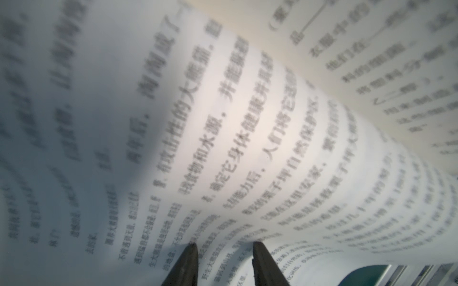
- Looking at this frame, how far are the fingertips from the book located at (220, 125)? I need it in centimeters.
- 7.1 cm
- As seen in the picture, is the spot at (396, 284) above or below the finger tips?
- below
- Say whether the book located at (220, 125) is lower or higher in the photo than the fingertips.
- higher
